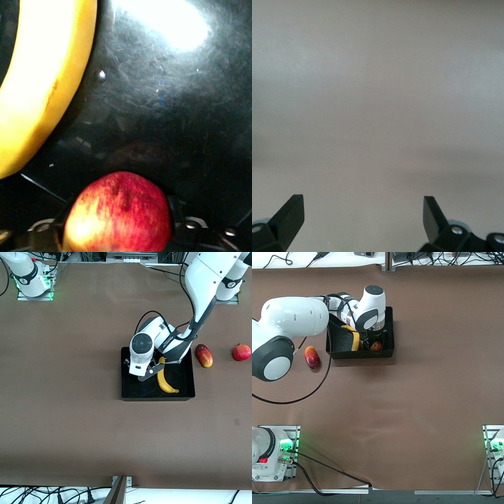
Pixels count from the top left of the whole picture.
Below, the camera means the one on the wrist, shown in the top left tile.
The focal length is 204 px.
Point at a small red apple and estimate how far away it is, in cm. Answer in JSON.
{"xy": [120, 212], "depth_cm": 11.4}
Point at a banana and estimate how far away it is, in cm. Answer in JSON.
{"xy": [35, 88], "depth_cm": 11.5}
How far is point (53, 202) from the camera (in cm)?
17.3
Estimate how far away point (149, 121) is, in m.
0.151
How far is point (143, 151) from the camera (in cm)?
15.7
